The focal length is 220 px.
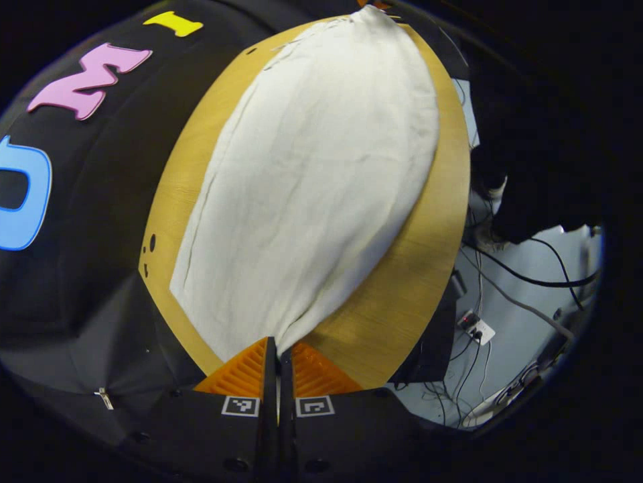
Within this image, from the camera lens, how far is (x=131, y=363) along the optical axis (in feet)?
1.235

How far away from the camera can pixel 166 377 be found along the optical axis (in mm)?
431

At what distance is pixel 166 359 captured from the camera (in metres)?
0.483

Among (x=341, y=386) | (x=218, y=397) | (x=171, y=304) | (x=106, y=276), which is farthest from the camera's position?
(x=106, y=276)

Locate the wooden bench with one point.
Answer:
[420,268]

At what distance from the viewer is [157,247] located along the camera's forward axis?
432mm

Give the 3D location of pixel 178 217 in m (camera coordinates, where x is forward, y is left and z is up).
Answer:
(0.382, 0.302, 0.061)

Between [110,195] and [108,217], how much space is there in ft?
0.244

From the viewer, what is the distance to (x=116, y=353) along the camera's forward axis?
1.162 ft

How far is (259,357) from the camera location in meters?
0.102

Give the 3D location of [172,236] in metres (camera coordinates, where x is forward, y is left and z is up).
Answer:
(0.379, 0.317, 0.014)

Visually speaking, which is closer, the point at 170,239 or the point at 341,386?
the point at 341,386

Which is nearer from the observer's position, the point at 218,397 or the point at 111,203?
the point at 218,397

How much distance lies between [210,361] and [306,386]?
0.231 meters

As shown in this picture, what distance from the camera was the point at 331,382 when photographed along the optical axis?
0.261 feet

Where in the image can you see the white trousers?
(314,188)

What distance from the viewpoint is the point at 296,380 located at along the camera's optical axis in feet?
0.263

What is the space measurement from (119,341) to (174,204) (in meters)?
0.565

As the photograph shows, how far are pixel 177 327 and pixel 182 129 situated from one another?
27.53 inches
